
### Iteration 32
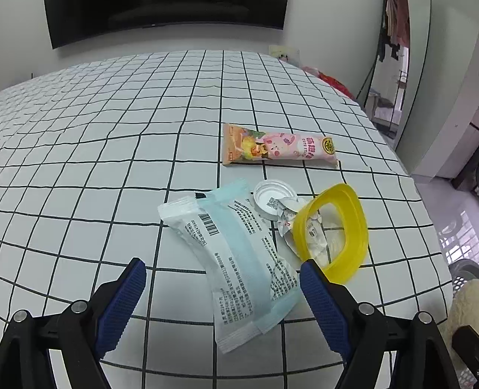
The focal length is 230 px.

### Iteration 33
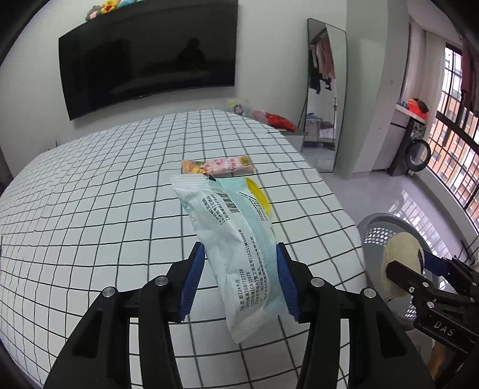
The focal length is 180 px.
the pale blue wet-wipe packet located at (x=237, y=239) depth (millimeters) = 107
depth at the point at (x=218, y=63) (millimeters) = 1028
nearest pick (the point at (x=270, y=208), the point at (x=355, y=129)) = point at (x=270, y=208)
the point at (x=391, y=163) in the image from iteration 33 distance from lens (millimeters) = 1690
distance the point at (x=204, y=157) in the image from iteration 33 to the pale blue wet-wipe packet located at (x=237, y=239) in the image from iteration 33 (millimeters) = 304
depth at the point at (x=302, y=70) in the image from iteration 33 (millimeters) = 1172
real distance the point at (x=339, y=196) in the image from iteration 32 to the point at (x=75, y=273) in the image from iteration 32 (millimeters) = 219
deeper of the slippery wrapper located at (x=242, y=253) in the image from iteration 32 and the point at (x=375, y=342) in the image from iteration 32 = slippery wrapper located at (x=242, y=253) in the image from iteration 32
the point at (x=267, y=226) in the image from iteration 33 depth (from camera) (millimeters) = 121
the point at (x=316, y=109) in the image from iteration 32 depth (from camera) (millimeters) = 338
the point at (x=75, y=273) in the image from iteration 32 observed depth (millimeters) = 139
